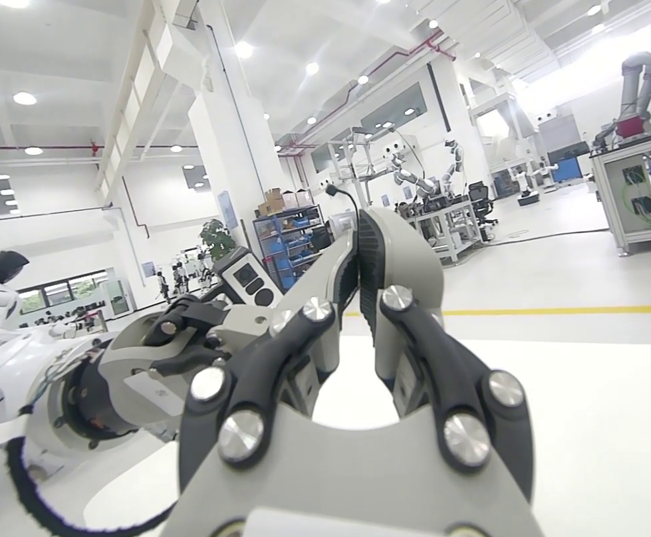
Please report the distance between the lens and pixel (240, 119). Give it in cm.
Roughly 502.0 centimeters
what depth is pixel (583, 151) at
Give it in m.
Roughly 4.877 meters
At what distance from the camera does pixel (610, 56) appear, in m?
Roughly 4.553 meters
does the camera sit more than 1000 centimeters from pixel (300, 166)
No
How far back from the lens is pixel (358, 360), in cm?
Roughly 73.3 centimeters
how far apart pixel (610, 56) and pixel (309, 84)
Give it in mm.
Roughly 5905 millimeters
